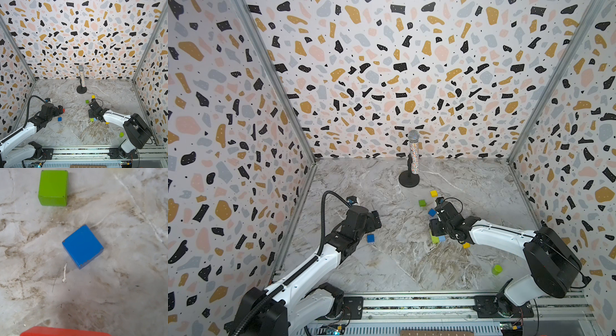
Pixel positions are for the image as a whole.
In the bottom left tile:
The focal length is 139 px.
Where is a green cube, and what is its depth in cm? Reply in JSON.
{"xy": [53, 188], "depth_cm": 14.6}
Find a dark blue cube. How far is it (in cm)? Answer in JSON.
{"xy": [82, 246], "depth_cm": 13.4}
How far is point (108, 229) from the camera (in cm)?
15.0
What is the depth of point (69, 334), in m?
0.09
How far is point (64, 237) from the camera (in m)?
0.15
